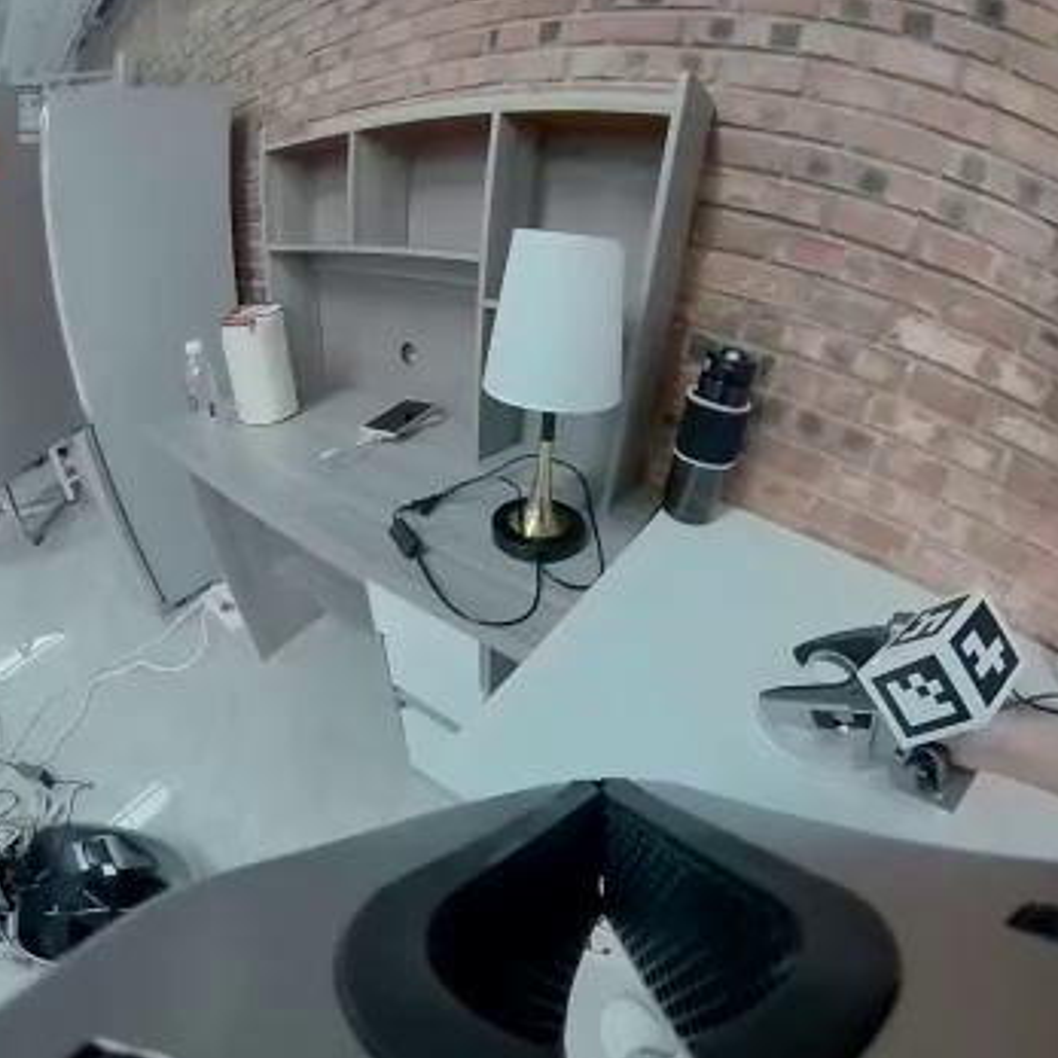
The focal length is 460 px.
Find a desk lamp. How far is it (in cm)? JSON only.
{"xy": [556, 333], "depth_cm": 43.2}
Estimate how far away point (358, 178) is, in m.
0.602
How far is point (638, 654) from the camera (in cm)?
47.8
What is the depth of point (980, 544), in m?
0.597
